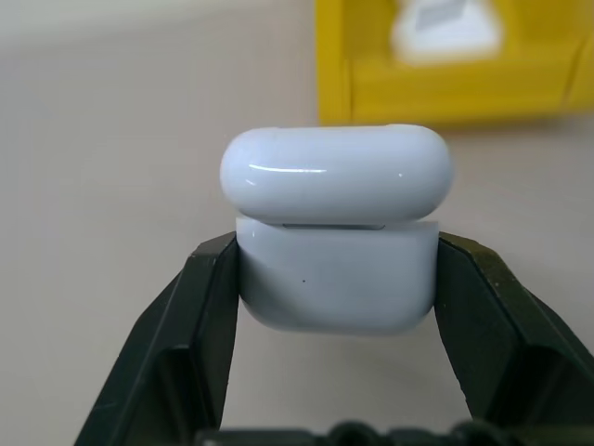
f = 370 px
Assess if point (396, 32) is at a larger distance from the camera than point (303, 218). Yes or no? Yes.
Depth estimate for point (350, 251), please. It's about 3.3 in away.
Which lies at a shorter distance from the camera: point (369, 230) or point (455, 24)? Pretty sure it's point (369, 230).
camera to point (261, 277) distance pls Estimated at 3.4 in.
Depth of point (326, 120) from the viewer? 6.4 in, roughly.
